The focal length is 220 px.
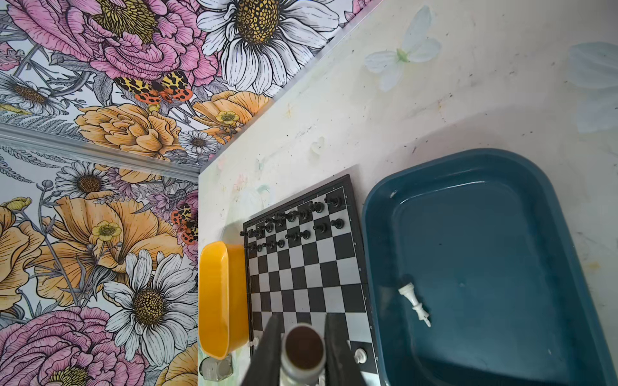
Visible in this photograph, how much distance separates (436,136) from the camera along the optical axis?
0.945 feet

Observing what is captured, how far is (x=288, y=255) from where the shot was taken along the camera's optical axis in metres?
0.427

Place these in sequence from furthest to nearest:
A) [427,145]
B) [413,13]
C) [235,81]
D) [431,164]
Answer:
[235,81], [413,13], [427,145], [431,164]

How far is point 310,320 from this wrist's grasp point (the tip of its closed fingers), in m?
0.310

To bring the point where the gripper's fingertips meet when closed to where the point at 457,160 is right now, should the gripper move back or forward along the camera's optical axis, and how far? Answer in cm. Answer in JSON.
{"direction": "forward", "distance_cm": 12.1}

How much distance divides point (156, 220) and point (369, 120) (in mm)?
775

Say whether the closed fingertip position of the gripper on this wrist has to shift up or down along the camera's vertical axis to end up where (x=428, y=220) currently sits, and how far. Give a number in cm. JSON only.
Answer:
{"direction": "up", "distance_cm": 3.1}

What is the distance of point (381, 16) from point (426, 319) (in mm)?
443

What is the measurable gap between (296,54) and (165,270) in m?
0.750

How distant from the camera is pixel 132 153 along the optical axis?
2.438 ft

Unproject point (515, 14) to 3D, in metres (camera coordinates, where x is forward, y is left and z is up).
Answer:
(0.247, -0.242, 0.203)

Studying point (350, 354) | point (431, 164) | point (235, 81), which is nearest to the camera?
point (350, 354)

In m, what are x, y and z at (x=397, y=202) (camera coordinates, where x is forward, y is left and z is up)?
(0.301, -0.133, 0.003)

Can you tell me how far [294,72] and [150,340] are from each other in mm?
843

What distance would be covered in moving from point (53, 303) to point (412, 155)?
0.890 meters

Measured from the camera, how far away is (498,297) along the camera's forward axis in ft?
0.746

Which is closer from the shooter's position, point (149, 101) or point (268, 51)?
point (268, 51)

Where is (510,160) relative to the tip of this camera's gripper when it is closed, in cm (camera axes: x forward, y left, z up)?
(9.3, -18.1, 8.7)

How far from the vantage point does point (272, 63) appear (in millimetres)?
496

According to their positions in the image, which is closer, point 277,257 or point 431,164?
point 431,164

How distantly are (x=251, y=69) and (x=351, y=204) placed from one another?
38.9 cm

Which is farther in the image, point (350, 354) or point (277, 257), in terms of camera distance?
point (277, 257)

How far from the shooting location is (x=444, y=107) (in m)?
0.285

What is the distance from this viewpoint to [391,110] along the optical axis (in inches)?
13.21

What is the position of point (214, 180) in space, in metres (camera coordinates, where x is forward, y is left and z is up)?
(0.751, 0.305, 0.076)

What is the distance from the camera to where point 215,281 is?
1.990 feet

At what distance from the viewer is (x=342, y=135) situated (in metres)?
0.395
